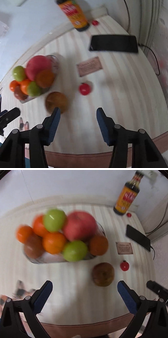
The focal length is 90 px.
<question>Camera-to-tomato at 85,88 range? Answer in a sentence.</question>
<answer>Relative to the camera, the tomato at 85,88 sits at a depth of 217 mm.</answer>
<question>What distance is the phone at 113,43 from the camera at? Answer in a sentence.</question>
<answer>The range from the camera to the phone at 113,43 is 239 mm.</answer>
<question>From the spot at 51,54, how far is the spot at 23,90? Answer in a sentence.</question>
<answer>Taking depth into account, the spot at 51,54 and the spot at 23,90 are 191 mm apart.</answer>
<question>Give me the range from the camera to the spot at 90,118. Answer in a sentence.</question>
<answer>The z-distance from the camera to the spot at 90,118 is 215 mm.</answer>
